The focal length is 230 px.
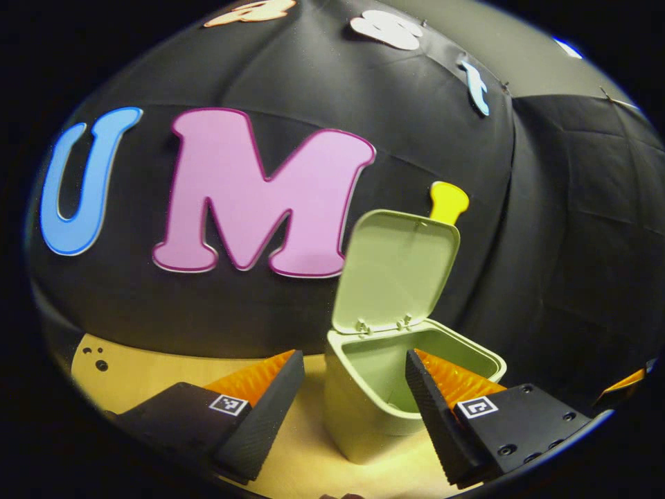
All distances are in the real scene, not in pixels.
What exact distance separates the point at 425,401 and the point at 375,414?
0.378 feet

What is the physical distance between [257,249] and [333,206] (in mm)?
154

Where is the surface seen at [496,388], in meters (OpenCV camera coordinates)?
(0.079, 0.079, 0.065)

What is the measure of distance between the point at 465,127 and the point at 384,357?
67.1 cm

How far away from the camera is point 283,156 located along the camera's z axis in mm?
318

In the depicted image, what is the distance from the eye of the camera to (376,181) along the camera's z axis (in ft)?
1.315

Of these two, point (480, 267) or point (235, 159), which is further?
point (480, 267)

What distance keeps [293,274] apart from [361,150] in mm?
285

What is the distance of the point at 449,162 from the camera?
0.452 meters

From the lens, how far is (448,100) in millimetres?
408

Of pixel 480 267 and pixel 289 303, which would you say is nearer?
pixel 289 303

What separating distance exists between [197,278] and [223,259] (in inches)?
2.45

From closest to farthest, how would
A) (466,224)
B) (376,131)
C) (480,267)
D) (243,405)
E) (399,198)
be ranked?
1. (243,405)
2. (376,131)
3. (399,198)
4. (466,224)
5. (480,267)

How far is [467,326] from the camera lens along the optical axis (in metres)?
0.735

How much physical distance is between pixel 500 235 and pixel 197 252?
922 millimetres

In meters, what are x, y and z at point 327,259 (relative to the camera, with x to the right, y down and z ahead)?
(-0.008, 0.021, 0.404)

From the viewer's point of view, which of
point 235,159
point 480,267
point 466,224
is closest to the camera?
point 235,159

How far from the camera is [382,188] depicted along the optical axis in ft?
1.345

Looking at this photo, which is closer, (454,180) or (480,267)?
(454,180)

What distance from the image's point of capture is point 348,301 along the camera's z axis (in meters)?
0.280

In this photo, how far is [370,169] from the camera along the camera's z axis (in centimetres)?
38.7

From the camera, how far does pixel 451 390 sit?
7.5 cm

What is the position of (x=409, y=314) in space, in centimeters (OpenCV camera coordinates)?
(12.5, 12.1, 33.2)
